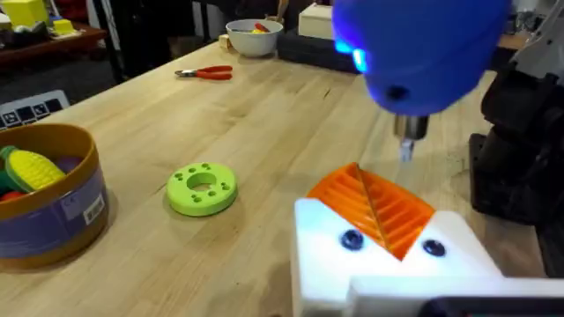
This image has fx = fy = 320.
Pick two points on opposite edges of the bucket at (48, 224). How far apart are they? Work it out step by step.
Real size ≈ 15.6 cm
Opposite edges: (54, 123), (54, 262)
Apparent size = 262 - 123 = 139 px
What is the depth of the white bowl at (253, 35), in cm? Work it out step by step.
Real size ≈ 12.7 cm
Opposite edges: (228, 37), (277, 37)
Apparent size = 277 - 228 = 49 px
Depth = focal length · real size / apparent size = 320 · 12.7 / 49 = 82.9 cm
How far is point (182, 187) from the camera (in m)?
0.401
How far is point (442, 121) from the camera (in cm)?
60.1
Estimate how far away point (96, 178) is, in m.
0.332
